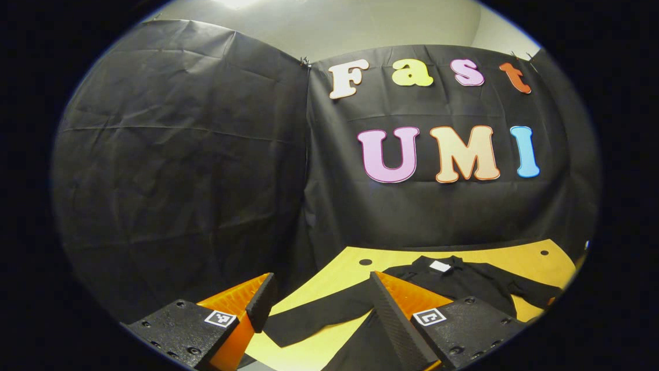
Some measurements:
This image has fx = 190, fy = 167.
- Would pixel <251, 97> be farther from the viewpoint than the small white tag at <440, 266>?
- yep
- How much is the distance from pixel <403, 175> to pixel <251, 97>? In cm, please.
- about 80.3 cm
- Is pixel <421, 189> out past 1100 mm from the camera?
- nope
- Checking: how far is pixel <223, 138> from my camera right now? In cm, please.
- about 56.9 cm
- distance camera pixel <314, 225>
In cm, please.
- about 101.8 cm
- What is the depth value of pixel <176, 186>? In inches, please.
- about 15.8 in
